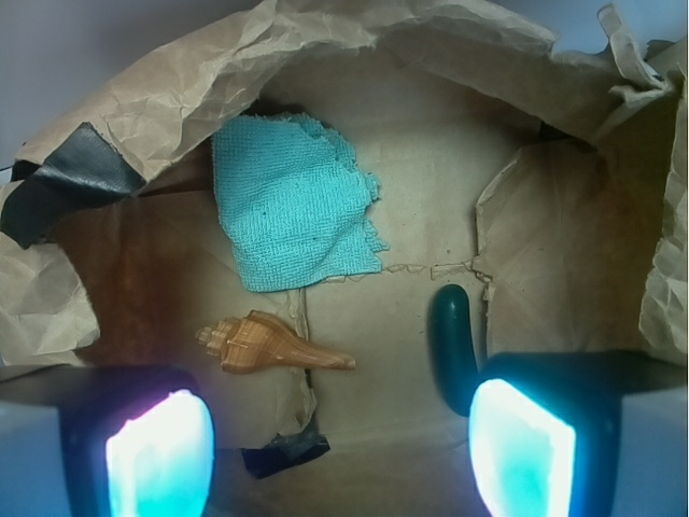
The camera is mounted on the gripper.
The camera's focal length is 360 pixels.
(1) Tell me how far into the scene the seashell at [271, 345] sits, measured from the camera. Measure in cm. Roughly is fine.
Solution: approximately 18 centimeters
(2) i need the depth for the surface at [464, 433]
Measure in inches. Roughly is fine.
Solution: approximately 8 inches
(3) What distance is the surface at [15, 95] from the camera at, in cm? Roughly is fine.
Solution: approximately 21 centimeters
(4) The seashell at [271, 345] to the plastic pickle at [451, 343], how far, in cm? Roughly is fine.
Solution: approximately 10 centimeters
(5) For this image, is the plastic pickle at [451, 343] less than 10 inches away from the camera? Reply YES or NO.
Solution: YES
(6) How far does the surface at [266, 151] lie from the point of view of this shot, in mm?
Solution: approximately 161 millimeters
